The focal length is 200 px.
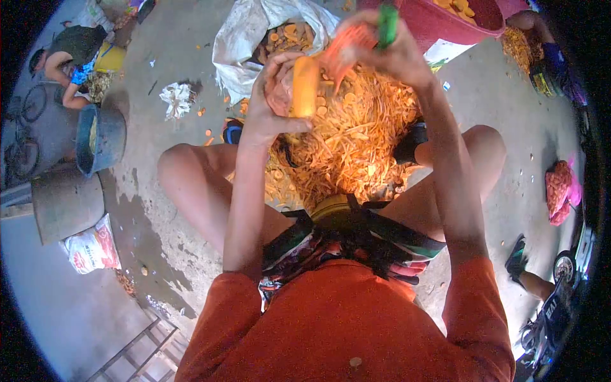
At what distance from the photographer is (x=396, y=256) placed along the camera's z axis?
0.36 meters

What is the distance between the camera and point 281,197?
830 mm

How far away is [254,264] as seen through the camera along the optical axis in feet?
1.04

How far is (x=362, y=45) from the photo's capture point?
190mm

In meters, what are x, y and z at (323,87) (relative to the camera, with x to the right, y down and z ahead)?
(0.072, -0.301, 0.511)

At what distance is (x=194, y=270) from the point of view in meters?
1.03

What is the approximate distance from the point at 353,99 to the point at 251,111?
367mm

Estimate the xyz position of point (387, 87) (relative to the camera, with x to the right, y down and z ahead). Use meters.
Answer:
(0.321, -0.377, 0.585)

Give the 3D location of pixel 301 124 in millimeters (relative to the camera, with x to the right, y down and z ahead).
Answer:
(4, -74, 208)

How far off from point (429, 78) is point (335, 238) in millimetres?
364

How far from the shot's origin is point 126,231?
111.2cm

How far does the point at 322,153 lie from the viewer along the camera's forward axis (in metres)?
0.66

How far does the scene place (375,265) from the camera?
1.184 feet

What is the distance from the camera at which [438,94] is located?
19.3 centimetres
